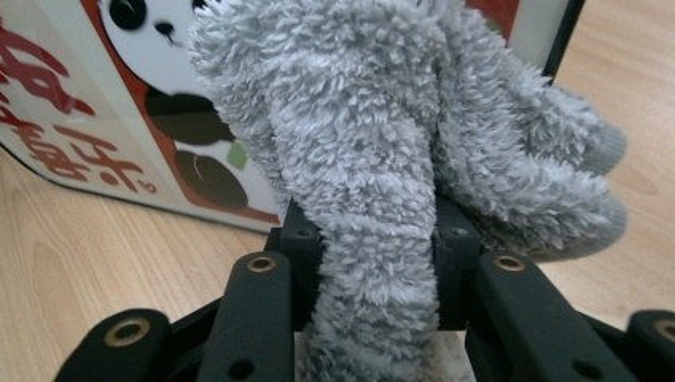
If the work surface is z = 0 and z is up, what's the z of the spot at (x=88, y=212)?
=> Its height is 0.0 cm.
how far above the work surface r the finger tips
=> The drop is 7.7 cm.
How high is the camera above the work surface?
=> The camera is at 18.2 cm.
